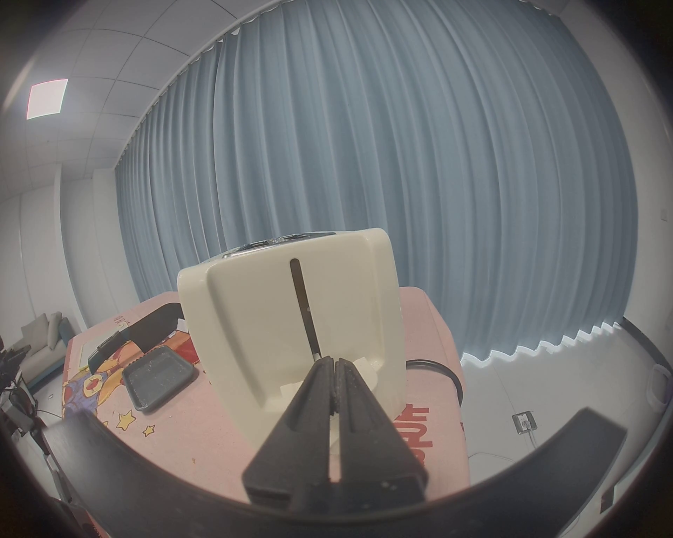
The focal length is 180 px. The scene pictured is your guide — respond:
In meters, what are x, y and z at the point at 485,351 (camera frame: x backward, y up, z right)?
(-0.895, -0.530, 0.954)

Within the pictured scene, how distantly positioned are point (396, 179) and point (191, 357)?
0.977 metres

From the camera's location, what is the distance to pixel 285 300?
88 millimetres

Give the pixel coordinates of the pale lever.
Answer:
(364,366)

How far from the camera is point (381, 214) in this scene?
2.768 feet

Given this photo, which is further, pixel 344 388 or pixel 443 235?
pixel 443 235

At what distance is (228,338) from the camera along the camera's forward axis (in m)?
0.077

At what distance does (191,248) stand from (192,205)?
0.375 m

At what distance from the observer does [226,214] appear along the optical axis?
1.060m

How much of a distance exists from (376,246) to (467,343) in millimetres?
1251

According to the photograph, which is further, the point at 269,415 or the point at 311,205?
the point at 311,205

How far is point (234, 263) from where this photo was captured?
3.04 inches

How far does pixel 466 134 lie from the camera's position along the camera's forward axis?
62.8 centimetres

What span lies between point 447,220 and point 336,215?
552mm

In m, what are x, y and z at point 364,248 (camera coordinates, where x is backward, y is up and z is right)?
(-0.095, 0.011, 0.015)

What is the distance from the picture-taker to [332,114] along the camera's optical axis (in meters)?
0.765

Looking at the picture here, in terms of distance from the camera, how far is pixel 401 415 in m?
0.130

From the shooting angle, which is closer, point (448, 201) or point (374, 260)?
point (374, 260)
